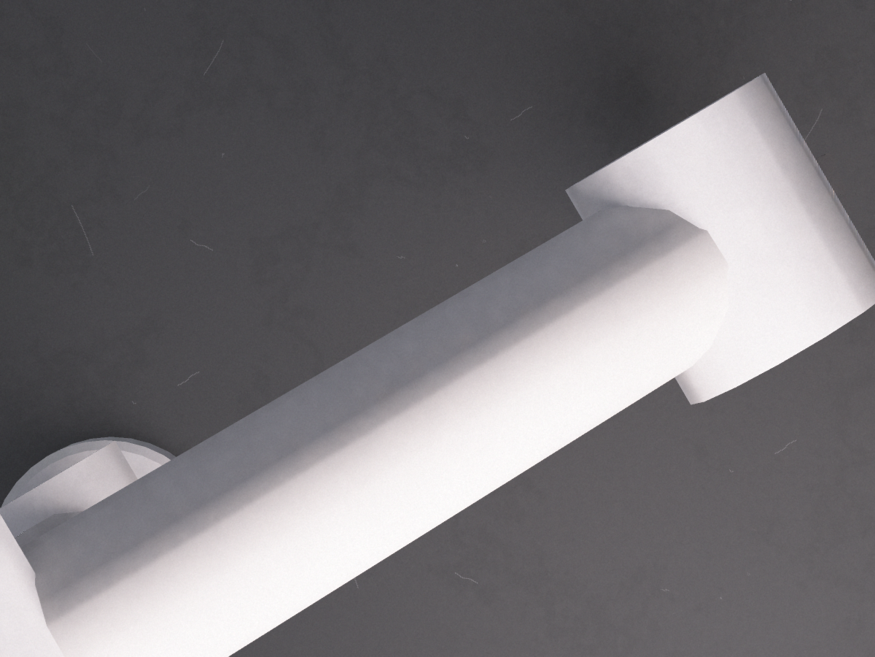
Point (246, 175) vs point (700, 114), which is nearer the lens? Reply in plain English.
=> Point (700, 114) is in front.
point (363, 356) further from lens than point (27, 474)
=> no
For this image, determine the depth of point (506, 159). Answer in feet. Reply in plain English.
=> Point (506, 159) sits about 5.1 feet away.
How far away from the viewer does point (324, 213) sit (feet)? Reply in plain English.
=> Point (324, 213) sits about 5.1 feet away.
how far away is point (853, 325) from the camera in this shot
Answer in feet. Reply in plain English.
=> It's roughly 5.1 feet from the lens.
